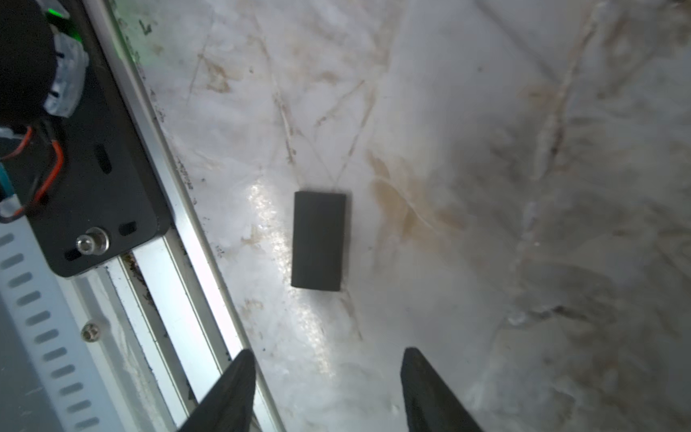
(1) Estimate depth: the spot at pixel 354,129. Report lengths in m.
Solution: 0.132 m
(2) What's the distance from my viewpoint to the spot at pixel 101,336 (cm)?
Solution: 14.4 cm
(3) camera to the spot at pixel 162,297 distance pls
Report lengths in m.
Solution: 0.145 m
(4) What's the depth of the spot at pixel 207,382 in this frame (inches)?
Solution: 5.9 in
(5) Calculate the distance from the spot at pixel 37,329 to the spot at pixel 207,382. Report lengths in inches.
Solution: 4.1 in
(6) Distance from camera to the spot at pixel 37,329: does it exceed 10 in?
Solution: Nope
